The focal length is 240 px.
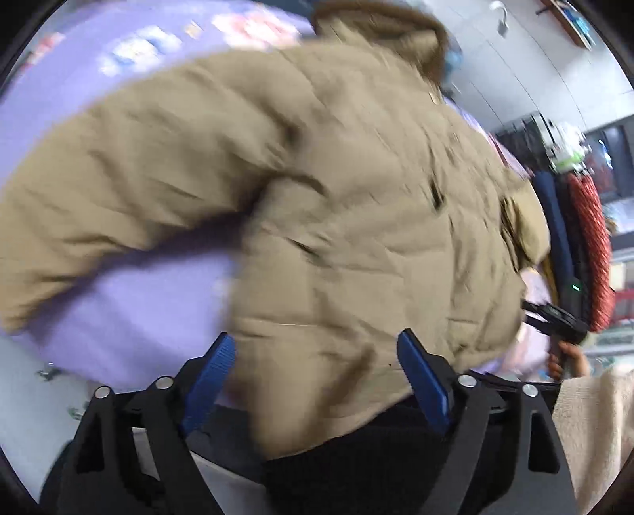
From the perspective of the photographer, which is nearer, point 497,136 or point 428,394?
point 428,394

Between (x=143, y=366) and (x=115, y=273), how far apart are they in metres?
0.09

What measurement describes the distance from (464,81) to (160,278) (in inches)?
68.30

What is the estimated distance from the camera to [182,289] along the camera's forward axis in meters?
0.20

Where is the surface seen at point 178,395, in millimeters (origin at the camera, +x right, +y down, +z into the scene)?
(-45, 42, 63)

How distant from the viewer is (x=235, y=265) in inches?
8.66

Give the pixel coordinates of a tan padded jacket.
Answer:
(356, 206)

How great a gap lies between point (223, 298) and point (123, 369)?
0.13 metres

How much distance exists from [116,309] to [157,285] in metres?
0.05

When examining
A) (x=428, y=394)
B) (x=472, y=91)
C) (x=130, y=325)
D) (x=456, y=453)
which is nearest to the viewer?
(x=456, y=453)

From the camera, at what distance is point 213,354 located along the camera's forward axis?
0.09 meters

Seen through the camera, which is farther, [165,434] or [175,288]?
[175,288]

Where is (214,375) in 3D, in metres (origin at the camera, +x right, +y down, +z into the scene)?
(-0.039, 0.042, 0.082)

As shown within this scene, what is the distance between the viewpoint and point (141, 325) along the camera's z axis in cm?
17.5

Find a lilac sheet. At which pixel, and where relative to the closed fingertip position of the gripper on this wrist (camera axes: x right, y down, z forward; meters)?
(138, 309), offset (-0.160, 0.004, 0.046)

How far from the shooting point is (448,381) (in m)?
0.07

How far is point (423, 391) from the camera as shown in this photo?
0.08 m

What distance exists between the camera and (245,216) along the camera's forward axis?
230 mm

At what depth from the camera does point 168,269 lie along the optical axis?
0.19m

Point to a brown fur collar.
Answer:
(396, 15)
